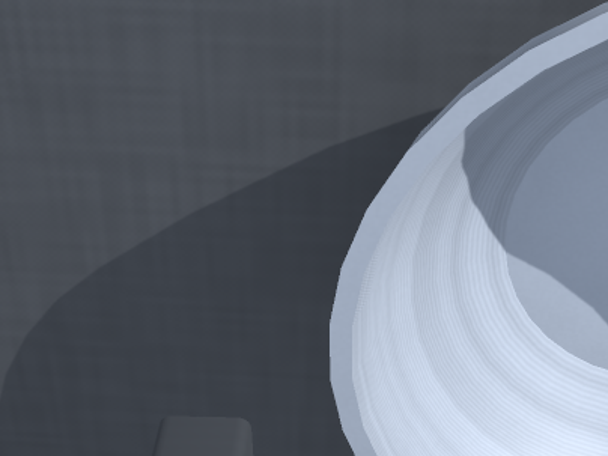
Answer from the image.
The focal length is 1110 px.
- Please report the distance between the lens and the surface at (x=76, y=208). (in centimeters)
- 18.0 centimeters.
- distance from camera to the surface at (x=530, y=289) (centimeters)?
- 17.7 centimeters.
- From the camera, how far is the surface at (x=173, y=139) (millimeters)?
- 172 millimeters.
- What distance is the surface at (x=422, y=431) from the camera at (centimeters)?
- 16.9 centimeters.
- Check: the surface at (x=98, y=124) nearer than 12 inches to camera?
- Yes.
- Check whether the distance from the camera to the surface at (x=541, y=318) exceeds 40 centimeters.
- No.
